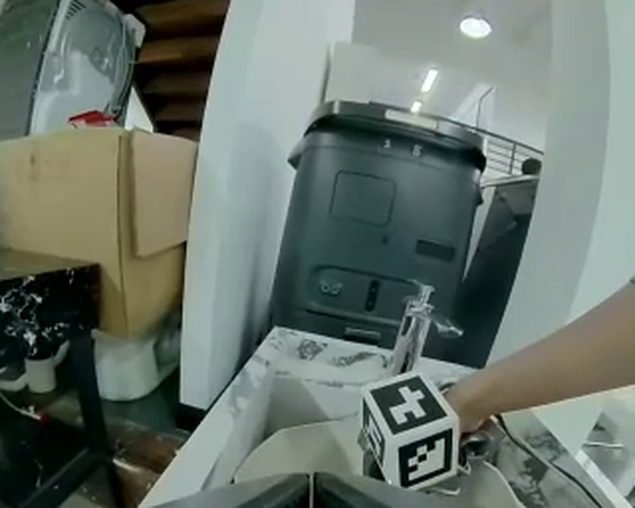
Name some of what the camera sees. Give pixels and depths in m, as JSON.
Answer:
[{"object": "black bin", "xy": [393, 254], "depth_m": 0.830}, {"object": "cardboard box", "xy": [92, 225], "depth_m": 0.580}]

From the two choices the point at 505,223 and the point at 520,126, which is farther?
the point at 520,126

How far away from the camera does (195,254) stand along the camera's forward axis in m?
0.794

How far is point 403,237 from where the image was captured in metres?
0.828

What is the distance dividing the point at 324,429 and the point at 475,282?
977 mm

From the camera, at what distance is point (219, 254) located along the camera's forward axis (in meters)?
0.799

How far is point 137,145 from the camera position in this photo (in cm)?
55.6

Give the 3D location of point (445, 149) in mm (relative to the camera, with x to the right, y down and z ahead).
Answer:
(350, -300, 816)

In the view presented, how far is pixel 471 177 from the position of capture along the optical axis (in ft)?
2.765

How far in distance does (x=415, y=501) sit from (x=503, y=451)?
46.8 centimetres

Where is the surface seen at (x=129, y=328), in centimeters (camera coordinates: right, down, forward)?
(-46.0, 16.4, 64.7)

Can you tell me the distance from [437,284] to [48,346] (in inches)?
37.84

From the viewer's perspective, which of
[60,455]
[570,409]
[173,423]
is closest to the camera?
[570,409]

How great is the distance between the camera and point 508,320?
710 millimetres

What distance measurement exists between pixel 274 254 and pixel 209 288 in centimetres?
61.8

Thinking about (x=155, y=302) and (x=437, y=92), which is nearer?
(x=155, y=302)

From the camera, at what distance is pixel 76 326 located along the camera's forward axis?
533 mm

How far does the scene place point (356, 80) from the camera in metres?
1.910
